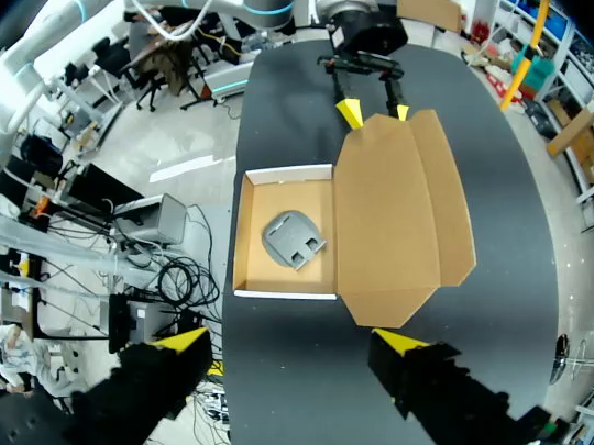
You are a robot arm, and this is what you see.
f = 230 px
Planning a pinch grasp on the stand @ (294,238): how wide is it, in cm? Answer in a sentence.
A gripper closing on the stand @ (294,238) needs an opening of about 8.3 centimetres.
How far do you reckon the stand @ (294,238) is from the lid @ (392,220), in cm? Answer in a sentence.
The vector from the stand @ (294,238) to the lid @ (392,220) has a length of 15.1 centimetres.
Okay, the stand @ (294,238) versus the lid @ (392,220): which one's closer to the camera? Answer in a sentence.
For the stand @ (294,238) versus the lid @ (392,220), closer to the camera is the lid.
